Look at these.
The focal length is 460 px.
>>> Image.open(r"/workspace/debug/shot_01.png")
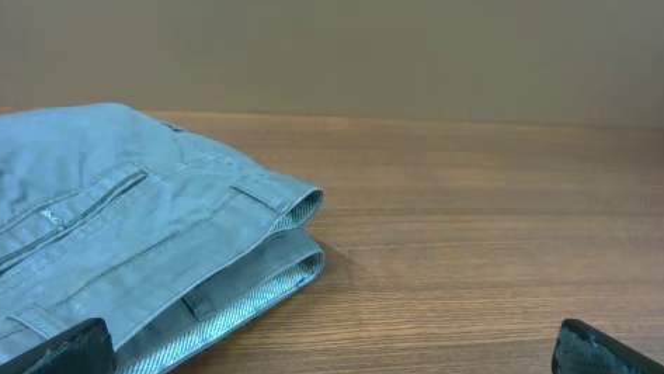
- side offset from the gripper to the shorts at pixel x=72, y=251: 6.2 inches left
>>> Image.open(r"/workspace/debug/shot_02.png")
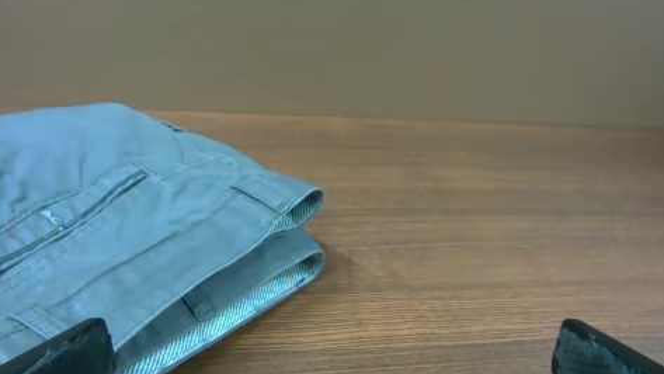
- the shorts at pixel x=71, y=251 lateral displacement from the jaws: 6.3 inches left
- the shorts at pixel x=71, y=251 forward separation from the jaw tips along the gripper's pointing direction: 6.0 inches
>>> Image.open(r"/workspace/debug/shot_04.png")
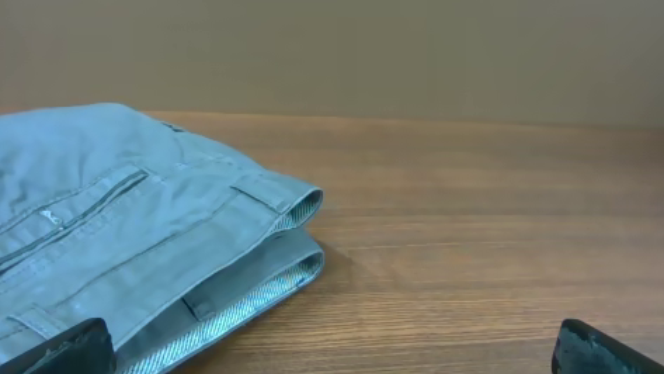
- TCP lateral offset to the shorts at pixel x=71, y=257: 6.2 inches left
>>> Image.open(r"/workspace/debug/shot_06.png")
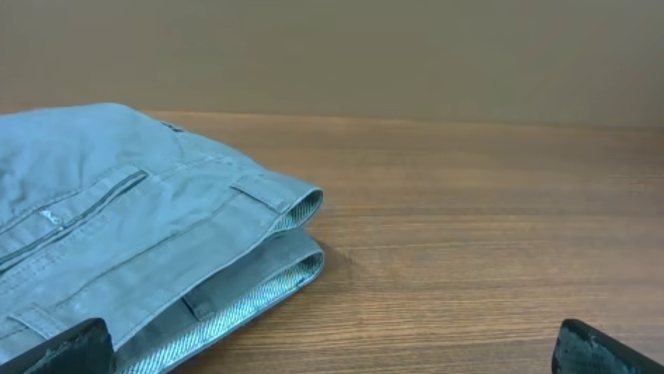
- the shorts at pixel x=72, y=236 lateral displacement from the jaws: 6.4 inches left
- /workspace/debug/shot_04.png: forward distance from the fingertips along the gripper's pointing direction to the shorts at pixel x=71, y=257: 5.8 inches
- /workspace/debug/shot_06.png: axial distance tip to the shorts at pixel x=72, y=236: 6.5 inches
